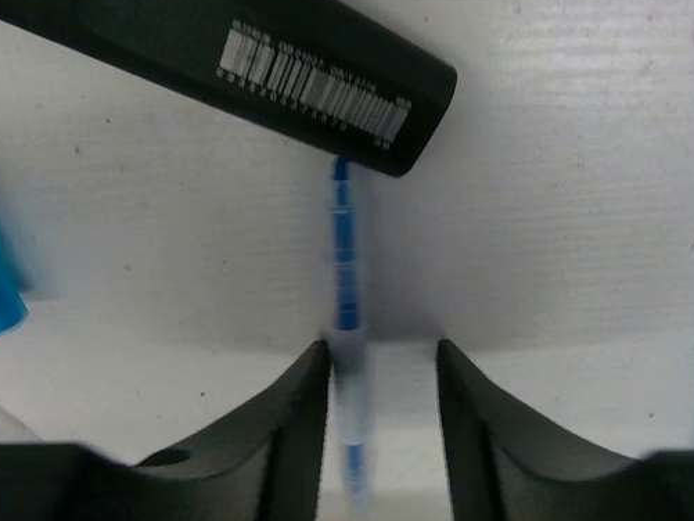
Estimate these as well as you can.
Comparing how far point <64, 327> and the thin blue pen at <342, 255> are from the camera, the nearer is the thin blue pen at <342, 255>.
The depth at point <430, 57> is 4 in.
From the look of it, the green-capped black highlighter at <212, 40> is 3 in from the camera.
Between the thin blue pen at <342, 255> and point <64, 327>, the distance is 3 in.
A string stretched from the green-capped black highlighter at <212, 40> to point <317, 218> would measure 2 in.
From point <456, 280> to point <460, 473> it is 2 in.
